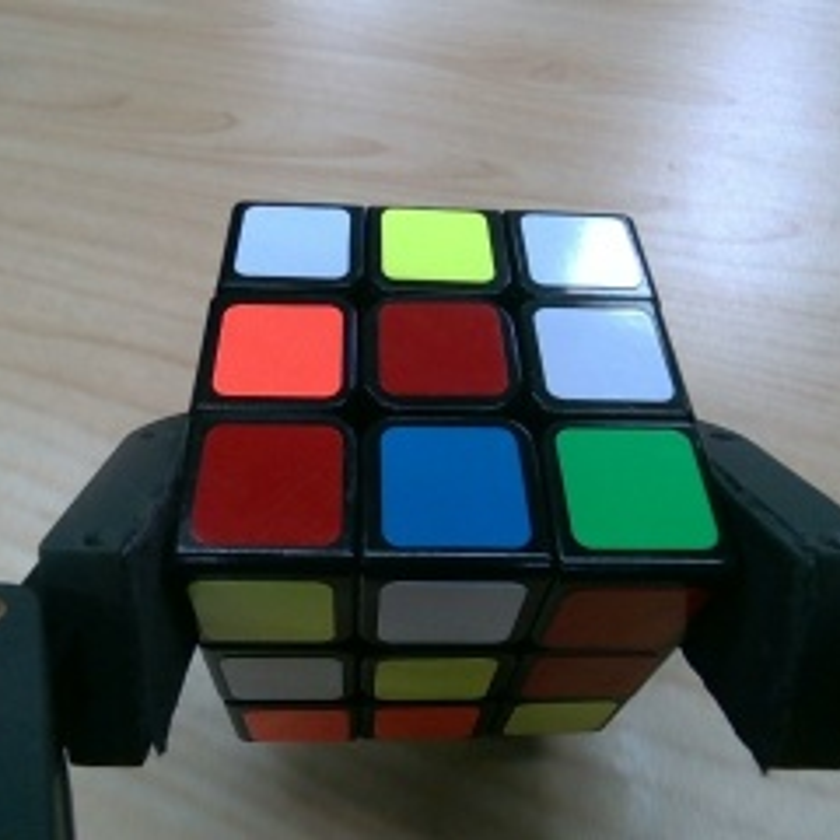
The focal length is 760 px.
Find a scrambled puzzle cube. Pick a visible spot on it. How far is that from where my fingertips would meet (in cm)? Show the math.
Where the fingertips would meet: at (425, 463), depth: about 11.2 cm
Scrambled puzzle cube: at (453, 558), depth: about 6.8 cm
Forward = object depth - fingertip depth = 6.8 - 11.2 = -4.4 cm
Right of the fingertips: about -0.1 cm
Down from the fingertips: about 0.6 cm
Distance = sqrt(forward^2 + right^2 + down^2) = sqrt((-4.4)^2 + (-0.1)^2 + 0.6^2) = 4.4 cm
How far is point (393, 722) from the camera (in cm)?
9.4
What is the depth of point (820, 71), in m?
0.247
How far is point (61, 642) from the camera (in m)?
0.065
